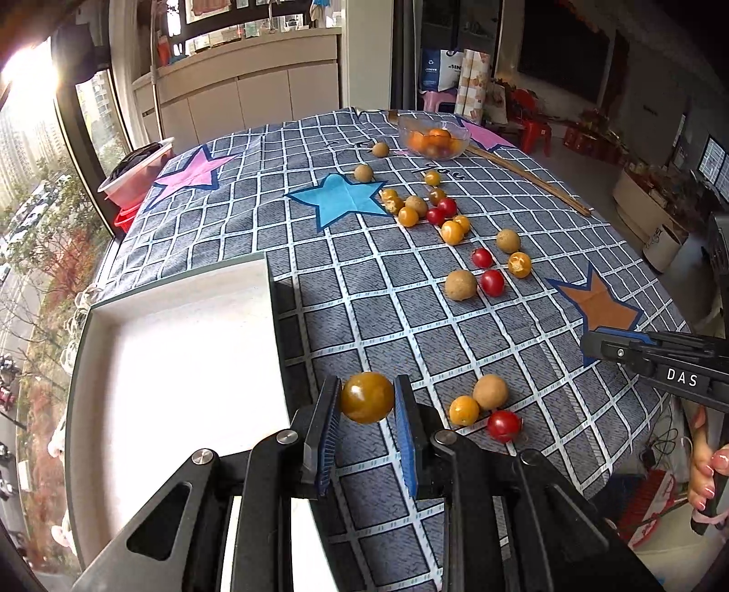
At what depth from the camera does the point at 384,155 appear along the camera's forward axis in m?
0.398

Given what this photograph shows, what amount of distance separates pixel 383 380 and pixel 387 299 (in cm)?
13.0

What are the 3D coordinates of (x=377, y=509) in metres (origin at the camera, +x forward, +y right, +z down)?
(0.140, 0.006, 0.120)

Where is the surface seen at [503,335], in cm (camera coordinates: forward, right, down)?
(21.3, 11.3, 2.0)

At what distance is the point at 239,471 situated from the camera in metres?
0.065

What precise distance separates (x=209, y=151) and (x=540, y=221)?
24.62 inches

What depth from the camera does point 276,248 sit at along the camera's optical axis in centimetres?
27.1

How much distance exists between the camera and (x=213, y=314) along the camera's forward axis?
21.9 centimetres

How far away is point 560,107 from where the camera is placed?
1960 millimetres

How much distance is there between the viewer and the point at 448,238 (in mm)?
270

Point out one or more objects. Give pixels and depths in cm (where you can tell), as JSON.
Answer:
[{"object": "pink bin", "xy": [137, 178]}, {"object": "white tray", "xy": [182, 364], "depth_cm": 18.9}, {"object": "checked tablecloth", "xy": [410, 328], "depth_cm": 21.8}, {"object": "glass bowl", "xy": [433, 137]}, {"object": "long wooden stick", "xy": [533, 178], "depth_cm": 38.6}, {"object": "yellow-brown cherry tomato", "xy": [367, 396], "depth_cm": 10.6}]

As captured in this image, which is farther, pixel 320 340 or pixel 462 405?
pixel 320 340

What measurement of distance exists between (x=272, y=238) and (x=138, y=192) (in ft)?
3.168

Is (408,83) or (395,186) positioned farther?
(408,83)

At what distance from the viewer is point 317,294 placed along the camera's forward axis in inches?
9.32

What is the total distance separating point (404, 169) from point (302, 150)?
0.195m

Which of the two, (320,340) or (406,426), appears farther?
(320,340)

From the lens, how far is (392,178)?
1.179 ft
